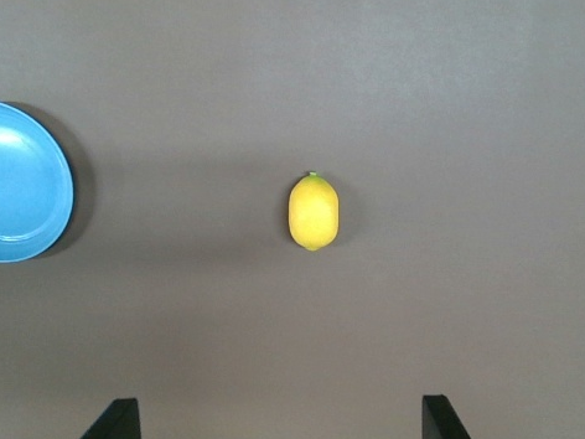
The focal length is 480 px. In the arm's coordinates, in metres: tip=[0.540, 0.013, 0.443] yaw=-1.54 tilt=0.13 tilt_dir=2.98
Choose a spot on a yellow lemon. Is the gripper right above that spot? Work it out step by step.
Yellow lemon: pixel (312, 199)
Spot straight below the gripper: (309, 196)
Error right in the picture ~ 0.004 m
Error up in the picture ~ -0.002 m
Picture right, in the arm's axes = (cos(yaw), sin(yaw)) = (cos(-1.54), sin(-1.54)) = (0.031, -1.000)
Picture up, in the arm's axes = (-sin(yaw), cos(yaw)) = (1.000, 0.031)
Move = error right * picture right + error up * picture up = 0.004 * (0.031, -1.000) + (-0.002) * (1.000, 0.031) = (-0.002, -0.004) m
Target = tip + move = (0.540, 0.013) + (-0.002, -0.004) = (0.538, 0.009) m
Distance to move = sqrt((-0.002)**2 + (-0.004)**2) = 0.004 m
Lined up (within 0.02 m)? 0.004 < 0.02, so yes
